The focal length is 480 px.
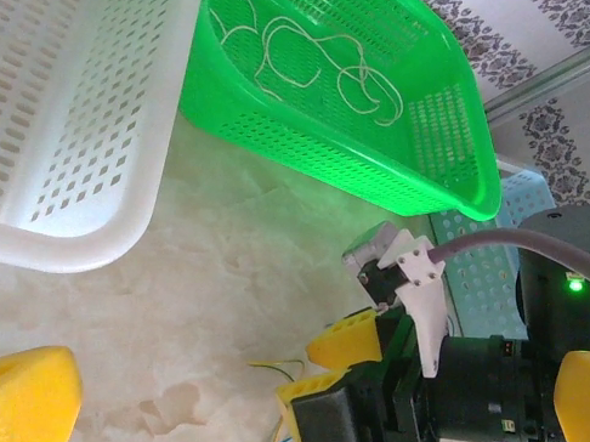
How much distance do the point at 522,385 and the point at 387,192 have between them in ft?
0.795

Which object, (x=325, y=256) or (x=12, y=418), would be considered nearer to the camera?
(x=12, y=418)

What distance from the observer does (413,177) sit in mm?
385

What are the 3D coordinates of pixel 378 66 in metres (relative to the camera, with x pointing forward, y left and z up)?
(0.589, -0.105, 0.195)

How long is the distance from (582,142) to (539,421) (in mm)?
668

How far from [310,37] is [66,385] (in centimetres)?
48.9

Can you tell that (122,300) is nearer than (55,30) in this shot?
Yes

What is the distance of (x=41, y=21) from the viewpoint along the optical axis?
0.319 m

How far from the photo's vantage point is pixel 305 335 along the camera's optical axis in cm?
38.6

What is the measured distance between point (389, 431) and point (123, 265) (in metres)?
0.186

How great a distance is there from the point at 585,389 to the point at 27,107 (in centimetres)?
31.7

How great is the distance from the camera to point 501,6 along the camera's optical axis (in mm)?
644

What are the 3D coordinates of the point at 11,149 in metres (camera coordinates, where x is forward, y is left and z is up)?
(0.279, 0.164, 0.041)

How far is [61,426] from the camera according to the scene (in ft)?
0.307

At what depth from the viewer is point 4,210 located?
267mm

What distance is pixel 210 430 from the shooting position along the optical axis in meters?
0.308

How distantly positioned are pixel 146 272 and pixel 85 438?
0.100m

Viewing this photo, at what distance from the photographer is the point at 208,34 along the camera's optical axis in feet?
0.945

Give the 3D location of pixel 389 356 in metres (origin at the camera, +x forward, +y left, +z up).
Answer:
(0.268, -0.053, -0.075)

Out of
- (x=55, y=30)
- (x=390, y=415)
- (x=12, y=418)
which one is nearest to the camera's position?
(x=12, y=418)

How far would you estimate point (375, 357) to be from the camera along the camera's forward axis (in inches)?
12.76

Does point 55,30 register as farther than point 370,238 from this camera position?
Yes

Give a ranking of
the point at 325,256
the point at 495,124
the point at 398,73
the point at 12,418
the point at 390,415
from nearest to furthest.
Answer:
the point at 12,418 → the point at 390,415 → the point at 325,256 → the point at 398,73 → the point at 495,124
